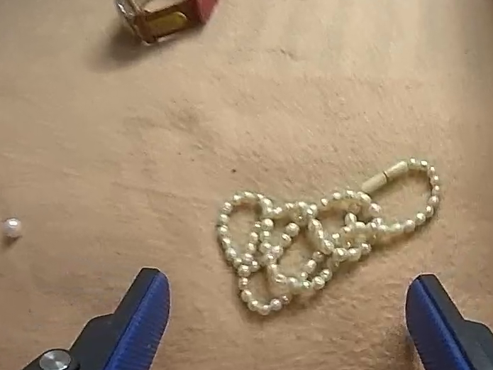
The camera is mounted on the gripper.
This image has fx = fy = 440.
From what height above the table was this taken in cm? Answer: The camera is at 14 centimetres.
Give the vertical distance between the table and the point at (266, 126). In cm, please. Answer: Its height is 0 centimetres.
